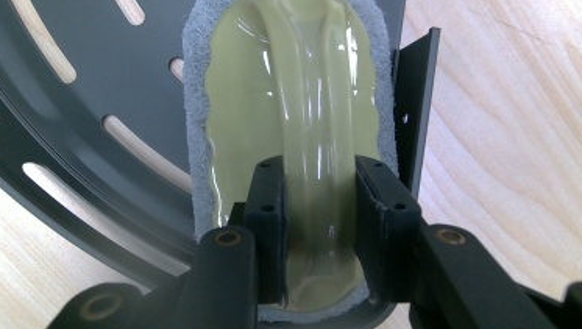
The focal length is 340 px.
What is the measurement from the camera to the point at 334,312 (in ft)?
0.388

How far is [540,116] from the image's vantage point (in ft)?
0.560

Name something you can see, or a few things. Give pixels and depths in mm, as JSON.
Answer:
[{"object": "pale yellow-green glossy handle", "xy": [312, 108], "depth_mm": 92}, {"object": "raised ridge", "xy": [317, 211], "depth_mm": 93}]

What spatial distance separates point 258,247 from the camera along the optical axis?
0.077m

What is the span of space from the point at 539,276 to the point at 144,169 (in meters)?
0.213

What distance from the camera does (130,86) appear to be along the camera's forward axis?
0.153 metres

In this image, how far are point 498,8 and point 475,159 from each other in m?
0.073

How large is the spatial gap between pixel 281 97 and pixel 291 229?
3.6cm

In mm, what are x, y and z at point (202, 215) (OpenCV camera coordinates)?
(-35, 21, 135)

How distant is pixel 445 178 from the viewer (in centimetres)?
17.2

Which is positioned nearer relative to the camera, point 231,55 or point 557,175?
point 231,55

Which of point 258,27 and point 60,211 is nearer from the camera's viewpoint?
point 258,27

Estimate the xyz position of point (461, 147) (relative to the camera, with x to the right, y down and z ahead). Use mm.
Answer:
(85, -9, 170)

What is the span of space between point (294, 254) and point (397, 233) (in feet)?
0.104

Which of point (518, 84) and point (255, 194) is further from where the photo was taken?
point (518, 84)

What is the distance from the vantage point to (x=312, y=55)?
0.092 m

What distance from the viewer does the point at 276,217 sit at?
7.5cm

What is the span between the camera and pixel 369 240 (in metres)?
0.084
